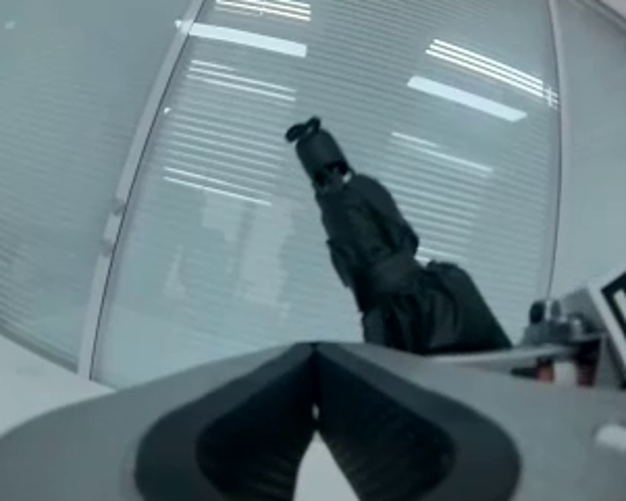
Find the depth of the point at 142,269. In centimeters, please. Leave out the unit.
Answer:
79.7
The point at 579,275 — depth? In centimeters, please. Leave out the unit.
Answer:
94.8
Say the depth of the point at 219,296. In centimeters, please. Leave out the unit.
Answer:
82.2
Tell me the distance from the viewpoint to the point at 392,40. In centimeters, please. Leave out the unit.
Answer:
85.6
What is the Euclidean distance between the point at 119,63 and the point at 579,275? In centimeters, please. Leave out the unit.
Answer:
170.1
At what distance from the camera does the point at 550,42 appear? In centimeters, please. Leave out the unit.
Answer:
93.0
